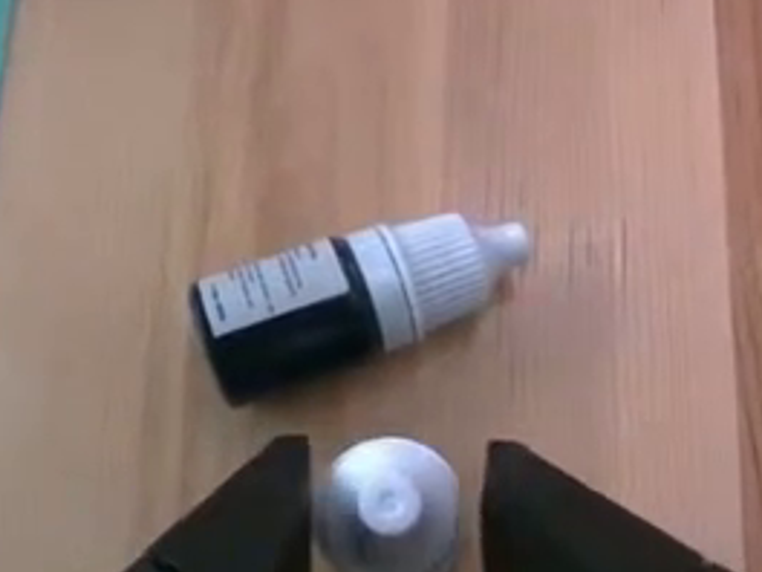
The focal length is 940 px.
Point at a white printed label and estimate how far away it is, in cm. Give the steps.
Location: (272, 287)
Edge pixels: (203, 310), (340, 264)
Size in pixels = √((340 - 203)² + (310 - 264)²) = 145 px
True size ≈ 1.9 cm
Depth = focal length · true size / size in pixels = 940 · 1.9 / 145 = 12.3 cm
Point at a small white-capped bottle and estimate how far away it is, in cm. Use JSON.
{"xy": [388, 501], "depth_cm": 9.8}
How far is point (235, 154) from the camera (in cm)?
15.1
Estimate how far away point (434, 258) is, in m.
0.13
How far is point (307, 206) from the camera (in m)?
0.15
